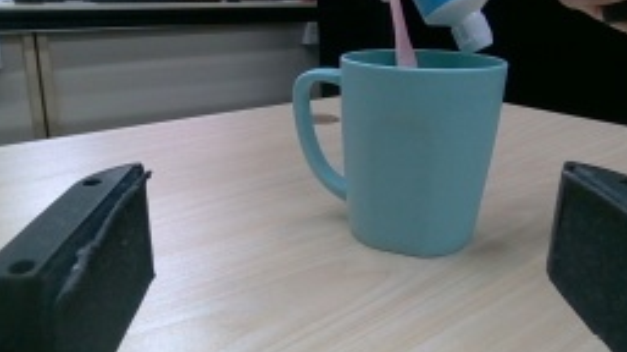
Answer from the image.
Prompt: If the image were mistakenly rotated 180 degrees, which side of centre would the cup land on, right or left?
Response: left

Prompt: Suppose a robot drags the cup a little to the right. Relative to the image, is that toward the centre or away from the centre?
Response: away from the centre

